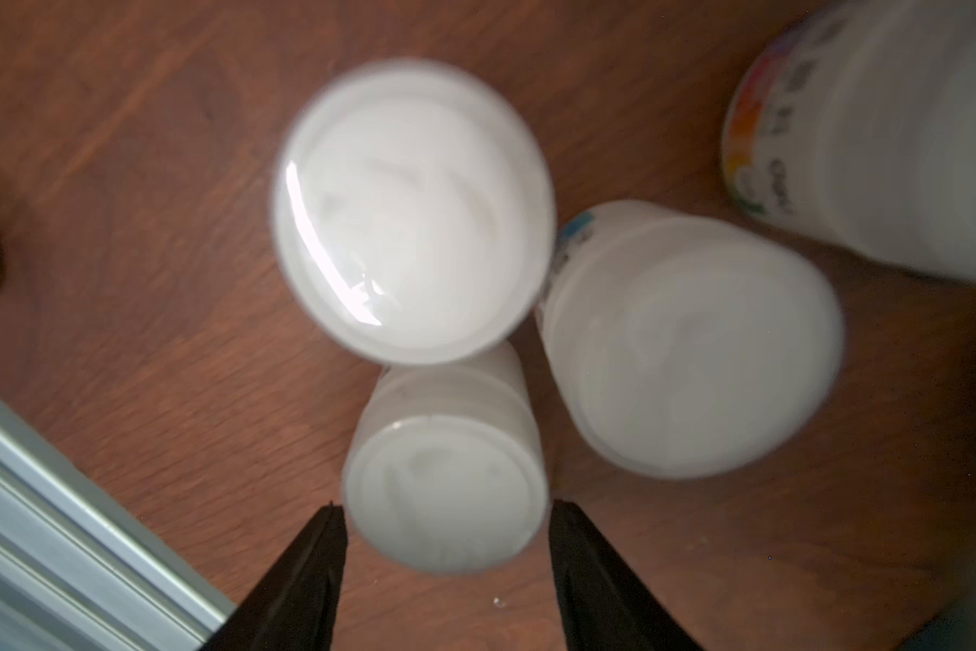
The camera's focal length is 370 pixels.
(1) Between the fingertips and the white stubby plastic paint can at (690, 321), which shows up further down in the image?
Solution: The fingertips.
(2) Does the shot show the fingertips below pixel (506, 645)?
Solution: No.
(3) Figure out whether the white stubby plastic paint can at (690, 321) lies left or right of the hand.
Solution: Right.
